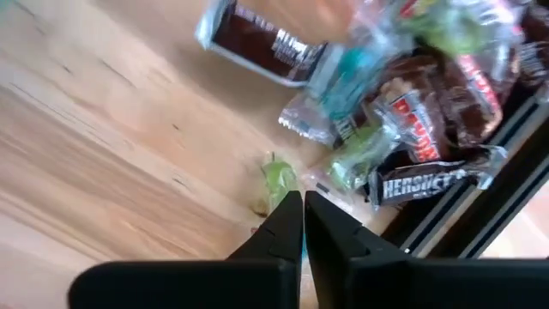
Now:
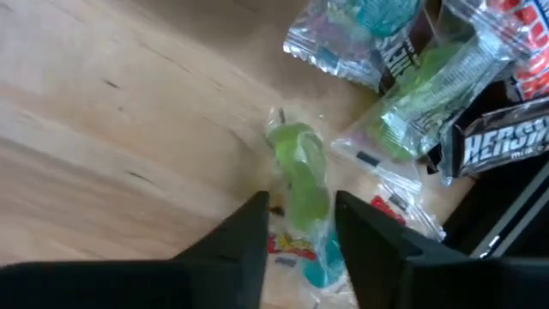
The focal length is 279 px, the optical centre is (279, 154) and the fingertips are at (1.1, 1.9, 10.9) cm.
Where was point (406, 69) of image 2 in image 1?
[351, 136]
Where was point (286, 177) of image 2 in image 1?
[270, 193]
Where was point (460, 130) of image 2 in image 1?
[380, 176]
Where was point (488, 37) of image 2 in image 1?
[390, 127]
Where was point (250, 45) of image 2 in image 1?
[260, 114]
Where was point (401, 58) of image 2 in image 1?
[348, 130]
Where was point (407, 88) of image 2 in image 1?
[348, 149]
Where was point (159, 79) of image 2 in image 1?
[204, 128]
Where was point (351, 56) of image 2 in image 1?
[317, 126]
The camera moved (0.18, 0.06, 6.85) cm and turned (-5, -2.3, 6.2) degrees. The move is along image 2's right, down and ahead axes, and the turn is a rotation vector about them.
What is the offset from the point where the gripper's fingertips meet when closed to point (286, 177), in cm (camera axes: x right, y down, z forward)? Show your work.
In image 1: (270, 193)
Lens distortion: small
Corrected for the turn = (270, 193) rotated by (5, 2.3, -6.2) degrees = (284, 169)
Shift in y = 169 − 177 = -8 px, too small to triangulate
Estimated depth ≈ 11.8 cm
Right of the camera = (x − centre x) × depth ÷ focal length = (286 − 279) × 11.8 ÷ 279 = 0.3 cm
Down from the camera = (y − centre y) × depth ÷ focal length = (177 − 154) × 11.8 ÷ 279 = 1.0 cm
Offset = (right, down, depth) − fingertips = (0.3, 1.0, 11.8) − (1.1, 1.9, 10.9) = (-0.8, -0.9, 0.9) cm
Would closing now pinch that exact spot? maybe
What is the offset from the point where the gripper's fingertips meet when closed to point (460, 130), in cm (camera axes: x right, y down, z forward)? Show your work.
In image 1: (380, 176)
Lens distortion: small
Corrected for the turn = (380, 176) rotated by (5, 2.3, -6.2) degrees = (393, 140)
Shift in x = 393 − 460 = -67 px
Pixels from centre = 393 − 279 = 114 px
Depth = (focal length × move right − pixels from centre × move ahead) ÷ shift = (279 × 0.18 − 114 × 6.85) ÷ (-67) = (50.22 − 780.9) ÷ (-67) = -730.68 ÷ (-67) = 10.9 cm
Right of the camera = (x − centre x) × depth ÷ focal length = (460 − 279) × 10.9 ÷ 279 = 7.1 cm
Down from the camera = (y − centre y) × depth ÷ focal length = (130 − 154) × 10.9 ÷ 279 = -0.9 cm
Offset = (right, down, depth) − fingertips = (7.1, -0.9, 10.9) − (1.1, 1.9, 10.9) = (6.0, -2.8, 0.0) cm
Would closing now pinch that exact spot? no
